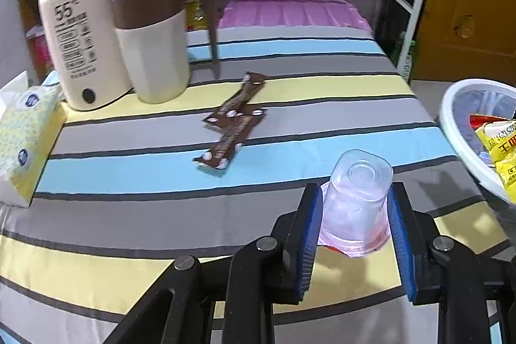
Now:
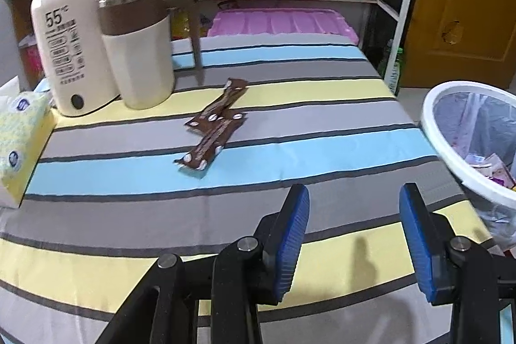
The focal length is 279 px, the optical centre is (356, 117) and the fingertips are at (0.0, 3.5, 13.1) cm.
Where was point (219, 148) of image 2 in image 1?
[239, 145]
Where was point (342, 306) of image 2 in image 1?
[363, 306]
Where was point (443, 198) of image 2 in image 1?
[462, 199]
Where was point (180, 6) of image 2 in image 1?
out of view
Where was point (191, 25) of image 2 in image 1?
[207, 17]
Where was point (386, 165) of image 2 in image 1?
[408, 165]
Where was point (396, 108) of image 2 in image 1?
[416, 106]
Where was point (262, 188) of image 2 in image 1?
[284, 188]
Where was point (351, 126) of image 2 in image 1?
[371, 123]
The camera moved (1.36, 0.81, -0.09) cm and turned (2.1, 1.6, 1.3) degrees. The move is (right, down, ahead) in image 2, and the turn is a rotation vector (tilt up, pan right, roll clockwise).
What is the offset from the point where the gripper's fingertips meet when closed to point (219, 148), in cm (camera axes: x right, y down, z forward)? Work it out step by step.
Match in image 1: (239, 145)
Lens distortion: too large to triangulate
Depth by eye ≈ 22.8 cm
Right of the camera ≈ -12.3 cm
Down from the camera ≈ 2.8 cm
From the fingertips = (right, down, depth) - fingertips = (-12.3, 2.8, 22.8) - (0.0, 3.5, 13.1) = (-12.3, -0.7, 9.7) cm
Between the fingers? no
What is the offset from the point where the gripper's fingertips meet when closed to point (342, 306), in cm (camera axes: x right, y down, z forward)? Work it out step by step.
Match in image 1: (363, 306)
Lens distortion: too large to triangulate
Depth by eye ≈ 14.7 cm
Right of the camera ≈ -0.9 cm
Down from the camera ≈ 11.9 cm
From the fingertips = (right, down, depth) - fingertips = (-0.9, 11.9, 14.7) - (0.0, 3.5, 13.1) = (-0.9, 8.4, 1.6) cm
Between the fingers? no
